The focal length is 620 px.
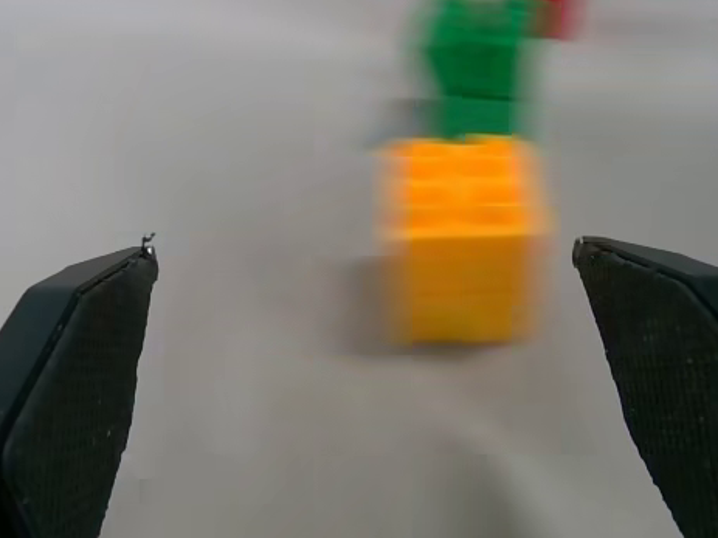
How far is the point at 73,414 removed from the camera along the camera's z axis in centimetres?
6.7

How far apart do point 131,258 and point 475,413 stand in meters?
0.084

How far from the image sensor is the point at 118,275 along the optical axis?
0.084 metres

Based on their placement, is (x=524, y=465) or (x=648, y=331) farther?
(x=524, y=465)

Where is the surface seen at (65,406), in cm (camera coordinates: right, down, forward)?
(-3.2, 1.5, 6.5)

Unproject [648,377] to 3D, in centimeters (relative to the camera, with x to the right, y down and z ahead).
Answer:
(3.8, 1.4, 8.4)

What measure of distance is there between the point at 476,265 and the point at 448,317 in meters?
0.016

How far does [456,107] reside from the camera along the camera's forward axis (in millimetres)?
196

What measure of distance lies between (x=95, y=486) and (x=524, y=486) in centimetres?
8.5

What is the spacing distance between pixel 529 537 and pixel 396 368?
0.046 meters

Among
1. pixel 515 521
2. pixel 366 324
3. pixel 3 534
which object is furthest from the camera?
pixel 366 324

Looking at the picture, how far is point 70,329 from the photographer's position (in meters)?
0.068

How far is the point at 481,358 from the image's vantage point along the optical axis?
0.490 feet

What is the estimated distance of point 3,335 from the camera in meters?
0.067

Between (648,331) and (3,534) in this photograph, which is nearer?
(3,534)

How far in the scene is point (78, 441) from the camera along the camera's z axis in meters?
0.068

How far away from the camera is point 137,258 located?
9.5cm

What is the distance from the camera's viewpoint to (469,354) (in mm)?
151

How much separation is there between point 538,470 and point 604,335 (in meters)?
0.042

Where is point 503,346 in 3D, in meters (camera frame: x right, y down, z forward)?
(0.034, 0.018, 0.151)

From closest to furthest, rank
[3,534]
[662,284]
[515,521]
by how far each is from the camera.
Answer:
1. [3,534]
2. [662,284]
3. [515,521]
